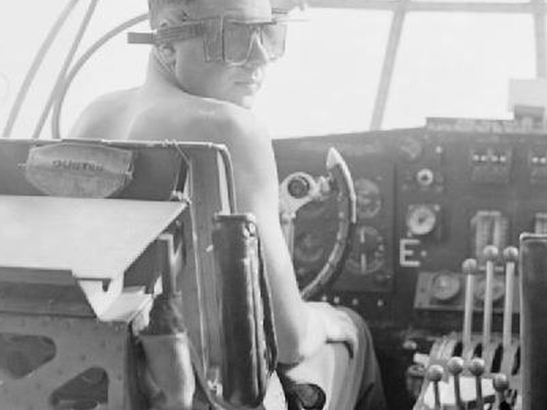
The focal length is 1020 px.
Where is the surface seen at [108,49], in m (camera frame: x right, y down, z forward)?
(-0.92, -0.87, 5.74)

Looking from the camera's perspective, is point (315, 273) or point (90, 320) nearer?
point (90, 320)

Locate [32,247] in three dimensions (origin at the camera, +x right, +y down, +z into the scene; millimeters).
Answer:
(-360, 63, 1538)

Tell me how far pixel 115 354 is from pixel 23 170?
1.30 ft

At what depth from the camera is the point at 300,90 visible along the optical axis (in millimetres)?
6853

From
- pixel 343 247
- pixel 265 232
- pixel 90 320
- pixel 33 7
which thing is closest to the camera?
pixel 90 320

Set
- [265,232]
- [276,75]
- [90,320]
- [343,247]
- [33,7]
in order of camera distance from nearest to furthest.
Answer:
1. [90,320]
2. [265,232]
3. [343,247]
4. [33,7]
5. [276,75]

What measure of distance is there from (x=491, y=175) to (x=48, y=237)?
204 centimetres

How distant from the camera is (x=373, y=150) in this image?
341 cm

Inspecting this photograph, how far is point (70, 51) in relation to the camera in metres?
5.65

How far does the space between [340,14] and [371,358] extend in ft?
12.1

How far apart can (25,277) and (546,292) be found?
794 millimetres

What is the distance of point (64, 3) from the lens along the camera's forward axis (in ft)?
17.4

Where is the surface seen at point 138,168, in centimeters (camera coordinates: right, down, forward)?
(-23, -6, 171)

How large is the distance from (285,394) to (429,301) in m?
1.27

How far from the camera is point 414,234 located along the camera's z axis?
339 cm

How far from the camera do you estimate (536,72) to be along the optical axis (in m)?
6.16

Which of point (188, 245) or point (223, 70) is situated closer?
point (188, 245)

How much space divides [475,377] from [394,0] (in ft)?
12.2

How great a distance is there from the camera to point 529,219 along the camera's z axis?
10.8 ft

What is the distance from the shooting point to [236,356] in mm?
1706

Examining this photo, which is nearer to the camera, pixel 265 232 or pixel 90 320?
pixel 90 320

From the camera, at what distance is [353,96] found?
6.57m
